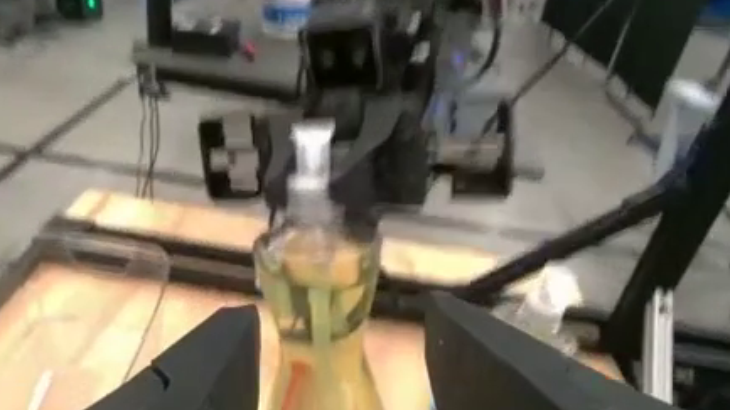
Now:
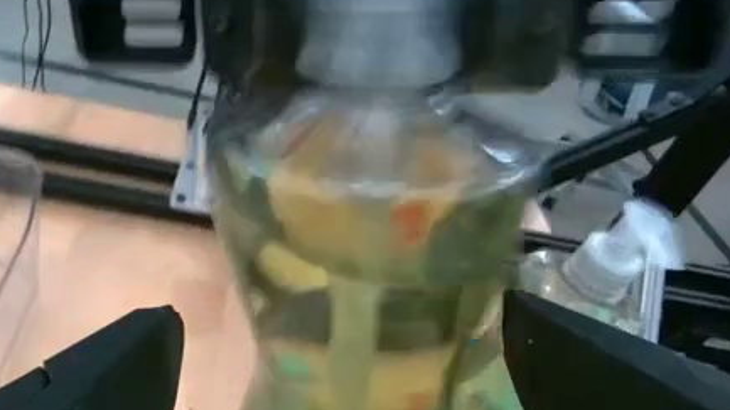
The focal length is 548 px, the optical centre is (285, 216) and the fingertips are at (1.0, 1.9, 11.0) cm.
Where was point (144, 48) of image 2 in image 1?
[239, 191]
